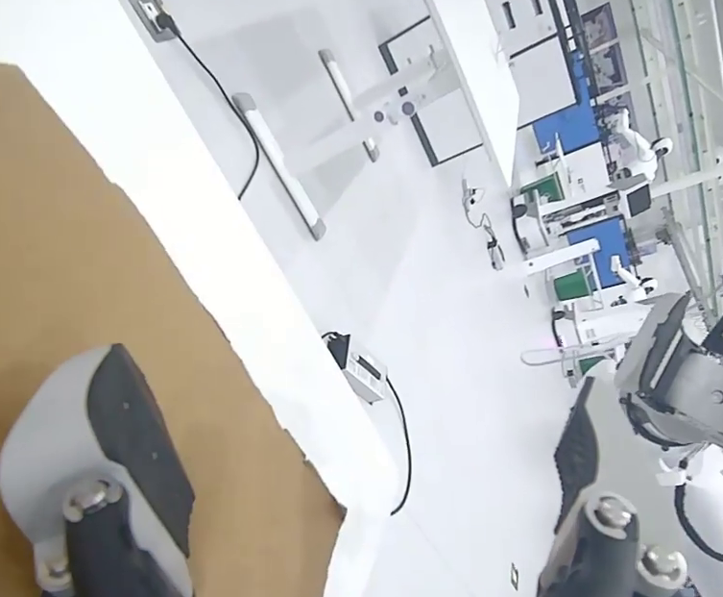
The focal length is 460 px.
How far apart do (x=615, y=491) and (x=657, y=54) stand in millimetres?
7198

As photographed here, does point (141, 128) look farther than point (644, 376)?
Yes

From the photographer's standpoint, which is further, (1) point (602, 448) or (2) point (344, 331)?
(2) point (344, 331)

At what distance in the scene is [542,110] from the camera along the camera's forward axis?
2.44 meters

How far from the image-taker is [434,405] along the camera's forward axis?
2163mm

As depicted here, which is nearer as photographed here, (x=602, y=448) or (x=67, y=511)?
(x=67, y=511)

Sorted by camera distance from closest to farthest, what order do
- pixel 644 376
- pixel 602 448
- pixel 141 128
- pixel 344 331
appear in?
pixel 602 448 → pixel 644 376 → pixel 141 128 → pixel 344 331

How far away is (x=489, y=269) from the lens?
332.7 cm

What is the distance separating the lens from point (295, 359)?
1.439ft

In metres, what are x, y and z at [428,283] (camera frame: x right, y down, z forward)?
(0.355, -0.077, 2.455)

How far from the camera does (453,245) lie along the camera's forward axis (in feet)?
9.47

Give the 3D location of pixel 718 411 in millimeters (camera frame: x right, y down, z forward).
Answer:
(219, 68, 270)

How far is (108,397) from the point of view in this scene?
3.65 inches

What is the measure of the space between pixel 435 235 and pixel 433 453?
1.25 metres

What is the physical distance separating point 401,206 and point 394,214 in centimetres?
12.4

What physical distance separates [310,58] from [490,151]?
3.541ft

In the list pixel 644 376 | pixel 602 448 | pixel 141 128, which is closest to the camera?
pixel 602 448

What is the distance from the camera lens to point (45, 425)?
0.08 meters

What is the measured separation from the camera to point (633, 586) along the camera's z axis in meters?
0.07

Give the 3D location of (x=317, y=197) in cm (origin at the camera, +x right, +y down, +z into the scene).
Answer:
(-16.6, -37.8, 179.2)

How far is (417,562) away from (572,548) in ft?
6.33

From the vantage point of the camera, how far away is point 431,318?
2389mm

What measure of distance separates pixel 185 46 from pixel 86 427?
5.143 ft
